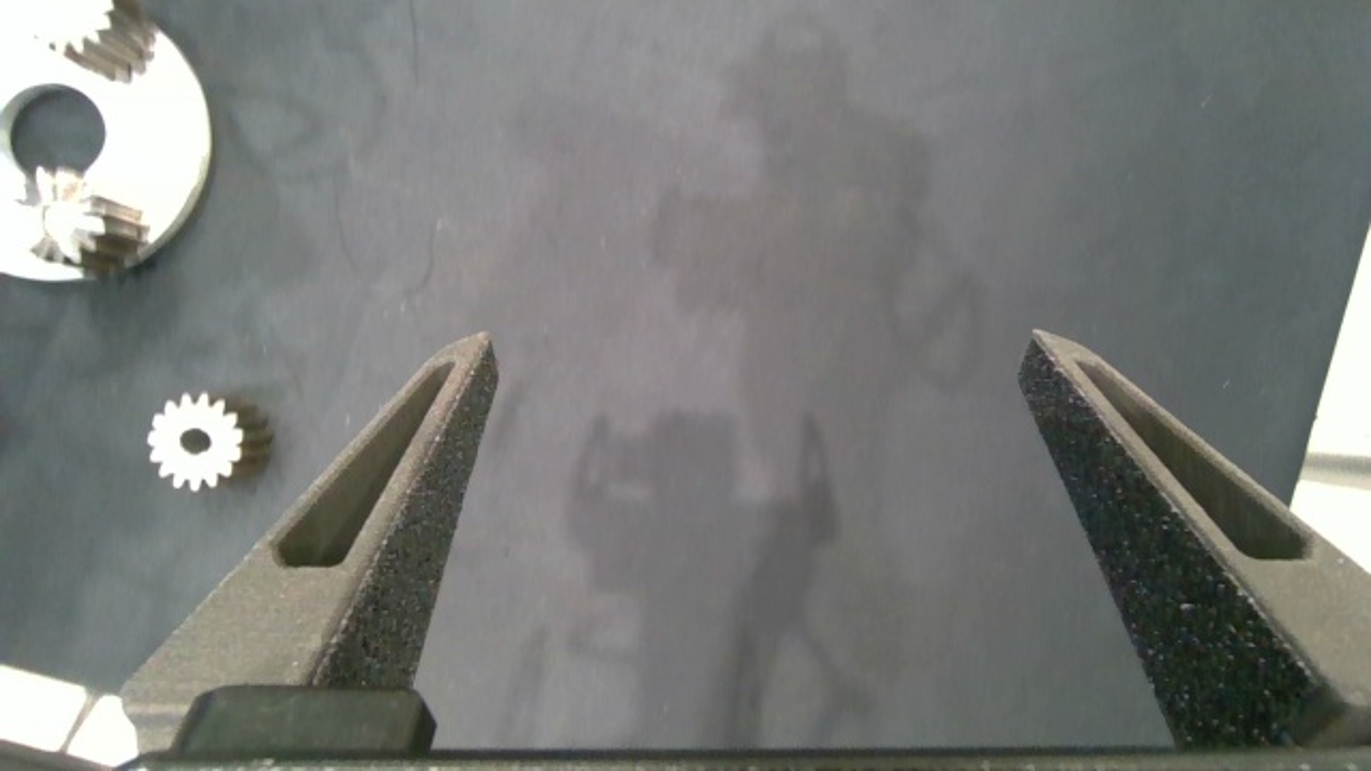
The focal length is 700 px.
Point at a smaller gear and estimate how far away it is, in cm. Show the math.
Pixel: (211, 435)
Edges: (209, 397), (209, 487)
Span in the image = 487 - 397 = 90 px
True span ~ 4.1 cm
Depth = focal length * true span / span in the image = 700 * 4.1 / 90 = 31.9 cm
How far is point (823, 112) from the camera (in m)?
0.348
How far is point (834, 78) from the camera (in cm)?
34.8
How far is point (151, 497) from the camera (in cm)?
33.6
